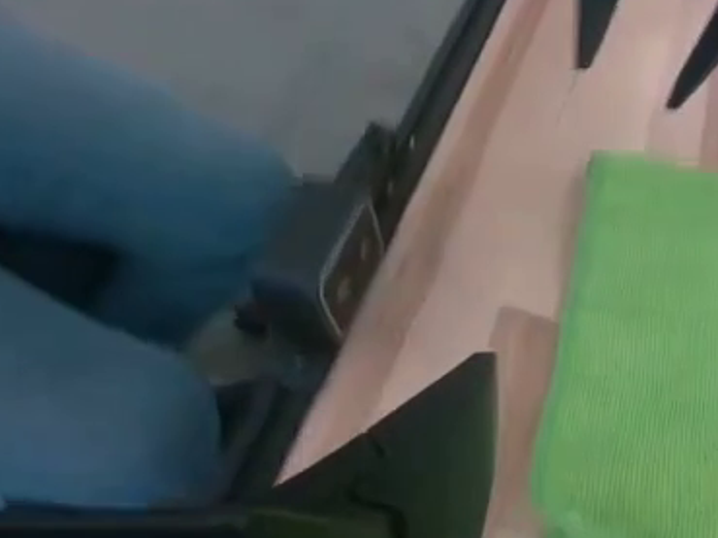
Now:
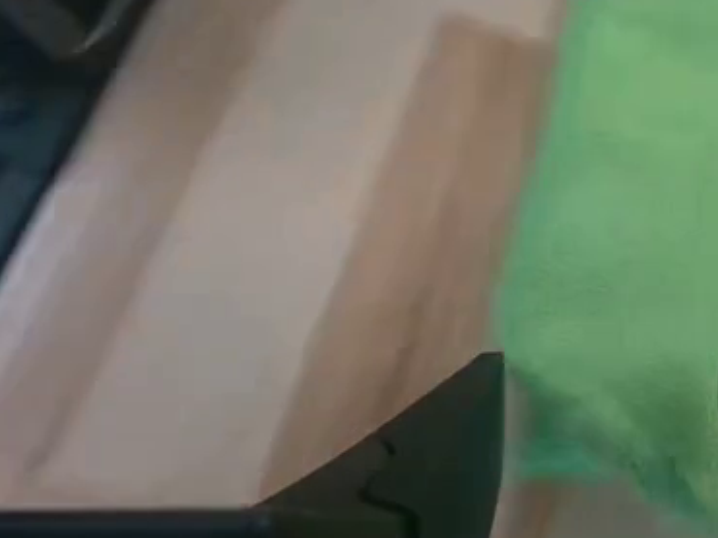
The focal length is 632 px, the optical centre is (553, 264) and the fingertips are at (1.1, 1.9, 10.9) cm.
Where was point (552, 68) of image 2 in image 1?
[558, 335]
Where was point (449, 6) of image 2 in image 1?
[504, 302]
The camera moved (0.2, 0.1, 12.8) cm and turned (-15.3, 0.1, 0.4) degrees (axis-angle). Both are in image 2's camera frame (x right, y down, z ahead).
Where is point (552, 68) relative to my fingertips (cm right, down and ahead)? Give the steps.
In image 1: (558, 335)
Lens distortion: small
With the camera's turn undone = (558, 335) rotated by (15.3, -0.1, -0.4) degrees = (557, 165)
Disparity in y = 165 - 68 = 97 px
Pixels from centre = 165 - 264 = -99 px
Depth = (focal length * move down - pixels from centre * move ahead) / disparity = (632 * 0.1 - (-99) * 12.8) / 97 = (63.2 - (-1267.2)) / 97 = 1330.4 / 97 = 13.7 cm
Right of the camera = (x - centre x) * depth / focal length = (552 - 553) * 13.7 / 632 = 0.0 cm
Down from the camera = (y - centre y) * depth / focal length = (68 - 264) * 13.7 / 632 = -4.2 cm
Offset = (right, down, depth) - fingertips = (0.0, -4.2, 13.7) - (1.1, 1.9, 10.9) = (-1.1, -6.1, 2.8) cm
Between the fingers? no
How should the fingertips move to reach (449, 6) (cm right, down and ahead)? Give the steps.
In image 1: (504, 302)
Lens distortion: small
With the camera's turn undone = (504, 302) rotated by (15.3, -0.1, -0.4) degrees = (502, 132)
Disparity in y = 132 - 6 = 126 px
Pixels from centre = 132 - 264 = -132 px
Depth = (focal length * move down - pixels from centre * move ahead) / disparity = (632 * 0.1 - (-132) * 12.8) / 126 = (63.2 - (-1689.6)) / 126 = 1752.8 / 126 = 13.9 cm
Right of the camera = (x - centre x) * depth / focal length = (449 - 553) * 13.9 / 632 = -2.3 cm
Down from the camera = (y - centre y) * depth / focal length = (6 - 264) * 13.9 / 632 = -5.7 cm
Offset = (right, down, depth) - fingertips = (-2.3, -5.7, 13.9) - (1.1, 1.9, 10.9) = (-3.4, -7.6, 3.0) cm
Between the fingers? no
